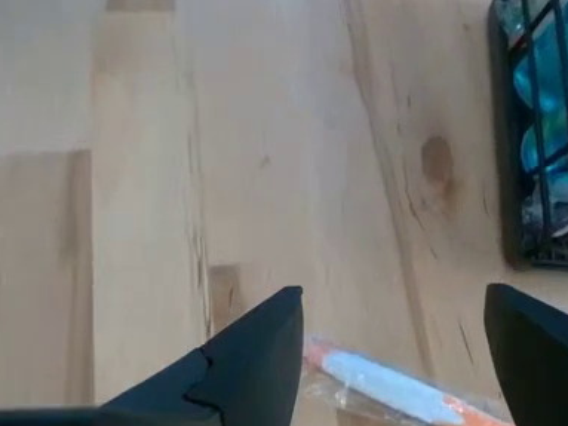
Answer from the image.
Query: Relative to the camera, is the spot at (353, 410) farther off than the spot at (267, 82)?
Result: No.
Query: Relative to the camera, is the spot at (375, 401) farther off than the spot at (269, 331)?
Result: Yes.
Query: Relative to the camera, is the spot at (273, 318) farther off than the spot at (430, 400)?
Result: No.
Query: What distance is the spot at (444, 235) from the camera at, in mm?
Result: I'd say 214 mm.
